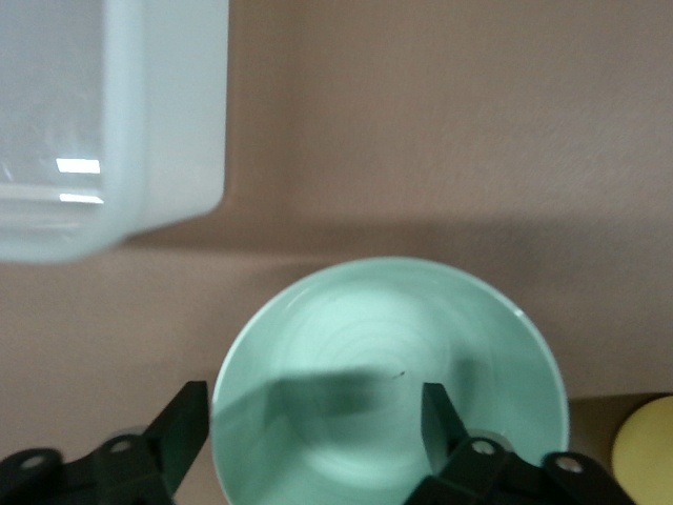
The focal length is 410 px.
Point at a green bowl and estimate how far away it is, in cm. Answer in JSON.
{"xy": [317, 397], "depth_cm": 17.8}
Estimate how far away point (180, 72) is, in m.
0.12
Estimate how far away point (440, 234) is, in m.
0.17
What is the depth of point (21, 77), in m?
0.17
